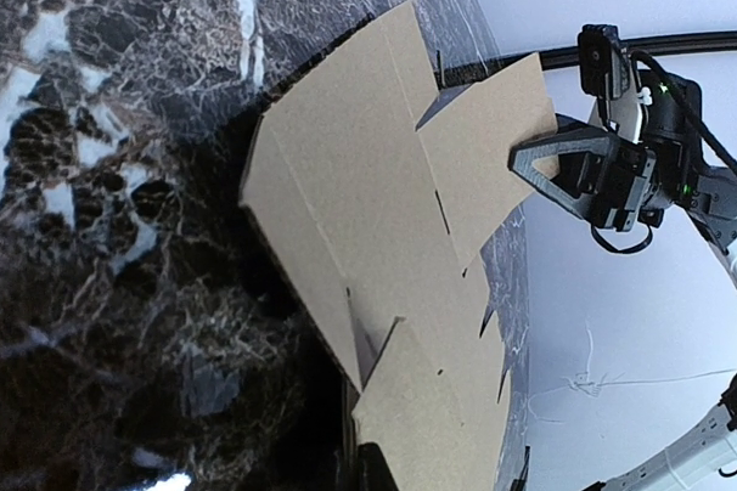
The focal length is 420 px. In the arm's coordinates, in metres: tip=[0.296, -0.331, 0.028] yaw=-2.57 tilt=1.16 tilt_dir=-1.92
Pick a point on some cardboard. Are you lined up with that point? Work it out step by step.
Cardboard: pixel (377, 188)
Spot straight below the gripper: (294, 449)
Offset right in the image: about 0.041 m
Offset up in the image: about 0.081 m
Image right, in the arm's axes = (cos(yaw), sin(yaw)) = (cos(-2.57), sin(-2.57)) = (-0.841, -0.541)
Image up, in the arm's axes = (-sin(yaw), cos(yaw)) = (0.541, -0.841)
Move = offset right * image right + offset up * image up = 0.041 * (-0.841, -0.541) + 0.081 * (0.541, -0.841) = (0.009, -0.090) m
Goal = tip + move = (0.296, -0.331) + (0.009, -0.090) = (0.305, -0.421) m
Distance to move = sqrt(0.009^2 + (-0.090)^2) = 0.090 m
Lined up (within 0.02 m)? 0.090 >= 0.02, so no
